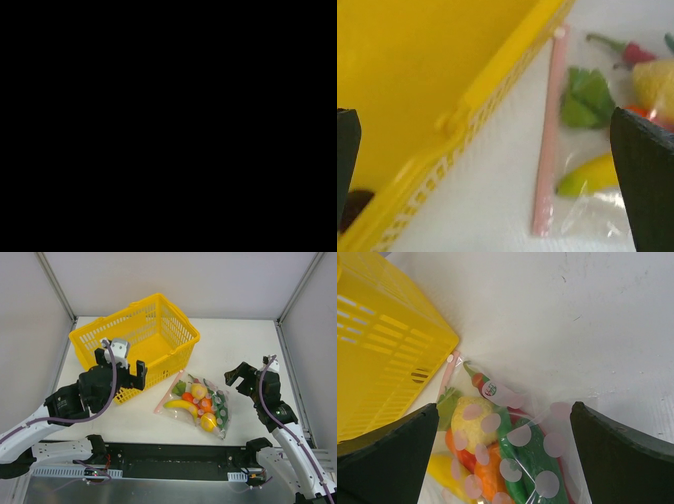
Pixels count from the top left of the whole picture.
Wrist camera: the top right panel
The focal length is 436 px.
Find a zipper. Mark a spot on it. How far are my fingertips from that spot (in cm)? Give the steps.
Where the fingertips would meet: at (483, 119), depth ≈ 14.9 cm
Zipper: at (548, 143), depth ≈ 49.2 cm
Ahead = object depth - fingertip depth = 49.2 - 14.9 = 34.3 cm
Right of the fingertips ≈ 7.0 cm
Down from the fingertips ≈ 7.0 cm
Total distance = sqrt(ahead^2 + right^2 + down^2) = sqrt(34.3^2 + 7.0^2 + 7.0^2) = 35.7 cm
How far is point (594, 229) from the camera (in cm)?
45.1
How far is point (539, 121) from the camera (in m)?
0.505
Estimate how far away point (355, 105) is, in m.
0.516
